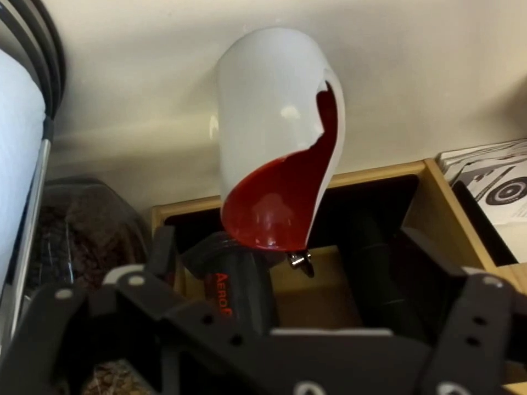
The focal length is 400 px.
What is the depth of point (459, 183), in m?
0.353
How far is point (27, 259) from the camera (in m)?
0.179
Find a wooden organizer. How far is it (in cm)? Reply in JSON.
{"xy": [455, 220], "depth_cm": 32.1}
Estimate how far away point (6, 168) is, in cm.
17.1
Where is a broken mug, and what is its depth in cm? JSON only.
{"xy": [275, 110], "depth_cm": 19.4}
